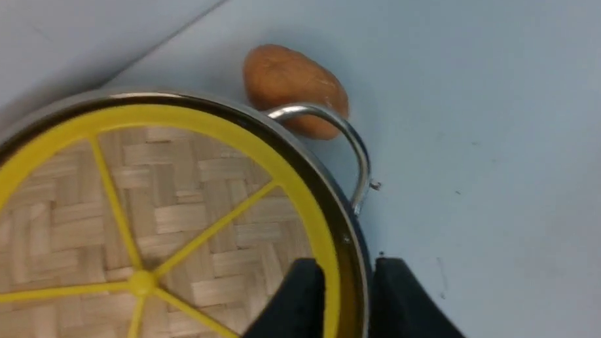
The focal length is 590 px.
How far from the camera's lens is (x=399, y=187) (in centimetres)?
48.4

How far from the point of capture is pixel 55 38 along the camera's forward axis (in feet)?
1.23

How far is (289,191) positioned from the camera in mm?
368

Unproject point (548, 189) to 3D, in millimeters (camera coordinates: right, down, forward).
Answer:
(216, 18, 504)

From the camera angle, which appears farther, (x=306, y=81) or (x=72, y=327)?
(x=306, y=81)

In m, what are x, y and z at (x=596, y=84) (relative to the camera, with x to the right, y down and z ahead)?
(0.284, -0.081, 0.552)

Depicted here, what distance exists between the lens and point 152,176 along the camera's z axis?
355mm

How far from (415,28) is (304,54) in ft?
0.36

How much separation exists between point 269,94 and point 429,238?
173 millimetres

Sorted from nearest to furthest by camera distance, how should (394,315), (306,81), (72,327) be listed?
(394,315), (72,327), (306,81)

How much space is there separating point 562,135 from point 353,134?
0.22 m

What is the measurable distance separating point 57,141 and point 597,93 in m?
0.47

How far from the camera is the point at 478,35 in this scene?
0.55 m

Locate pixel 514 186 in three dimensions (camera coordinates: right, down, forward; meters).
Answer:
(0.185, 0.015, 0.501)

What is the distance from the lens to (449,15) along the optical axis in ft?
1.81

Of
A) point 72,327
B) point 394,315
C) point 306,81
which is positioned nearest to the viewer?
point 394,315

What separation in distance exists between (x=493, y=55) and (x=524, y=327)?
0.810ft

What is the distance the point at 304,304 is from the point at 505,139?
18.11 inches

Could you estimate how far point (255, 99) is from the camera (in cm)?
48.0

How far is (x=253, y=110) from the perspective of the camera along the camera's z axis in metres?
0.39

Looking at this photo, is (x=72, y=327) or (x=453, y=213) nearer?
(x=72, y=327)

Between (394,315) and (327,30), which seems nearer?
(394,315)

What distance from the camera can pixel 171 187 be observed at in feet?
1.16
